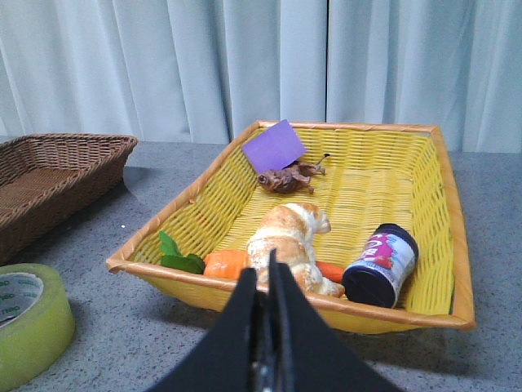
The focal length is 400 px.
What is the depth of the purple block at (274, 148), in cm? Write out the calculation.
Physical size ~ 7.8 cm
Edge pixels: (251, 163), (296, 135)
Size in the image = sqrt((296 - 251)**2 + (163 - 135)**2) = 53 px
Distance = focal length * physical size / size in the image = 400 * 7.8 / 53 = 58.9 cm
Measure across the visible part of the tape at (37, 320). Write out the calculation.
Physical size ~ 9.9 cm
Edge pixels: (37, 264), (37, 374)
Size in the image = 374 - 264 = 110 px
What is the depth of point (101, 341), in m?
0.355
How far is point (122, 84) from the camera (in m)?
0.823
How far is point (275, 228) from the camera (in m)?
0.343
